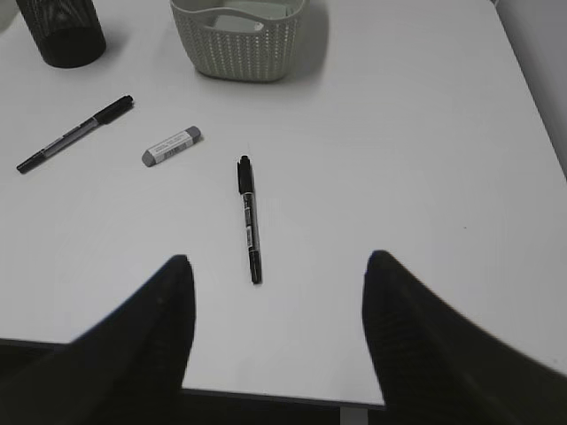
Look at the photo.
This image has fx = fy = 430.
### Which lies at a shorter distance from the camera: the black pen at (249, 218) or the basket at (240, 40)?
The black pen.

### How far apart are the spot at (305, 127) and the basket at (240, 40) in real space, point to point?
11.6 cm.

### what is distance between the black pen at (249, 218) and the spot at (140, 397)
31.7 cm.

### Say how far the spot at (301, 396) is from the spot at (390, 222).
17.3 cm.

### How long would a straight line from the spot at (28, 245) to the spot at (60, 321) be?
8.3 cm.

